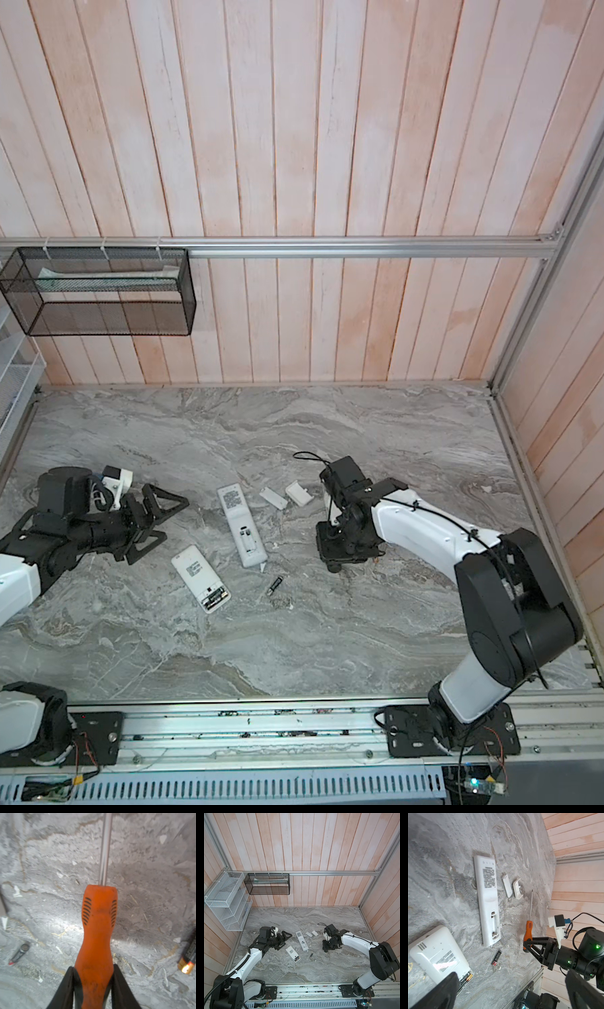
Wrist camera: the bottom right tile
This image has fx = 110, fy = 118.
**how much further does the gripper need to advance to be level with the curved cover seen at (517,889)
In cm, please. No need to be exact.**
29

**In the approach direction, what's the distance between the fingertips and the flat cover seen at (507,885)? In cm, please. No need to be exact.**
24

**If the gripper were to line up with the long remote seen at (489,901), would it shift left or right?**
left

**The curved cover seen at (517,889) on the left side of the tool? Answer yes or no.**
No.

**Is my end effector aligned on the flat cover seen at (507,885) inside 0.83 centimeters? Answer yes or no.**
No.

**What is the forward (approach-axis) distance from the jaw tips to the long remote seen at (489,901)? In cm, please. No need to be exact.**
16

